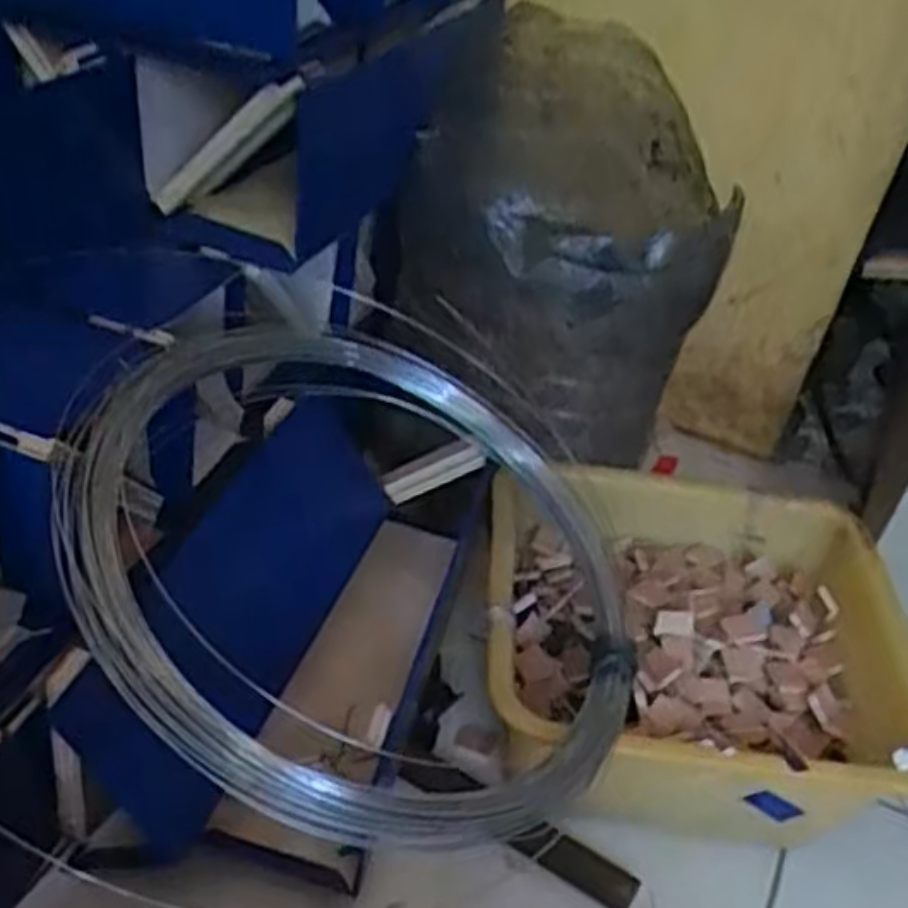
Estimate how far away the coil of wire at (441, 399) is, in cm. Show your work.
Edges: (63, 584), (621, 587)
Physical span ≈ 31.6 cm
Span in the image = √((621 − 63)² + (587 − 584)²) = 558 px
Focal length ≈ 1040 px
Distance from the camera = focal length × physical span / span in the image = 1040 × 31.6 / 558 = 58.9 cm
